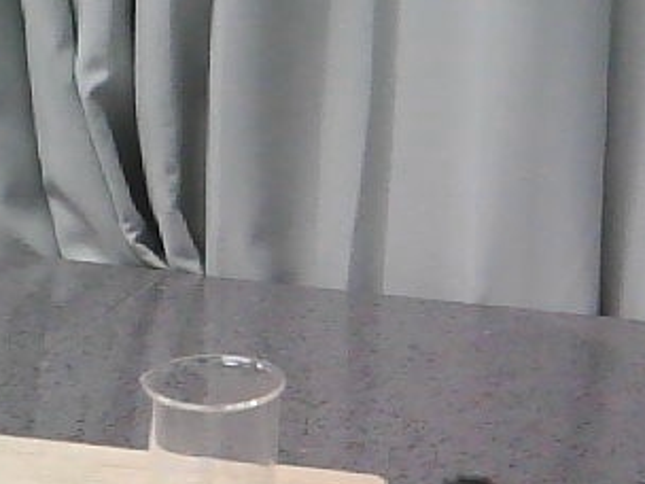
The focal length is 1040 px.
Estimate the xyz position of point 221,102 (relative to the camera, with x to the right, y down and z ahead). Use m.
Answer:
(-0.070, -0.097, 0.749)

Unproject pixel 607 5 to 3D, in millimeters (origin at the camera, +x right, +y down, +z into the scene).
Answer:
(195, -163, 702)

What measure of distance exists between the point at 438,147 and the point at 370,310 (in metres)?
0.133

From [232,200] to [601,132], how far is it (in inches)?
10.63

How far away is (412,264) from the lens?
0.781 meters

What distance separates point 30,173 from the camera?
32.06 inches

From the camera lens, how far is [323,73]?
2.516 feet

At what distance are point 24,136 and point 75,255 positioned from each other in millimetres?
94

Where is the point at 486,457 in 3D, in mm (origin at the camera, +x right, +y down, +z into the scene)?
(80, 106, 501)

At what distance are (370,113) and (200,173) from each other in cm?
13.1

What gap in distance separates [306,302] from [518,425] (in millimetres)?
235

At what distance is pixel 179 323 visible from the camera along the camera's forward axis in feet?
2.227

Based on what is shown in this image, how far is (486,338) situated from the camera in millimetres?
675

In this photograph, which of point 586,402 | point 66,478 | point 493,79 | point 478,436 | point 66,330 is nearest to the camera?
point 66,478

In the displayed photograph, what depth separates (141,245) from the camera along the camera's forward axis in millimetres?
792

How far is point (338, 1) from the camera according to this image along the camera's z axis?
75.5cm

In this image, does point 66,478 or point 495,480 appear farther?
point 495,480

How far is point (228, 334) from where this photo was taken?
66.5 cm

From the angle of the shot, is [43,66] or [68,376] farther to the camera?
[43,66]

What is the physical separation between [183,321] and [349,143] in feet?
0.612

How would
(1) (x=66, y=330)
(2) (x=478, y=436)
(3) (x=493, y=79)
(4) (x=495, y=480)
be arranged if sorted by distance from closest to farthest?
(4) (x=495, y=480)
(2) (x=478, y=436)
(1) (x=66, y=330)
(3) (x=493, y=79)

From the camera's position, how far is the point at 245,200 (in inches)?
30.30

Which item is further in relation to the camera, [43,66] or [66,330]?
[43,66]
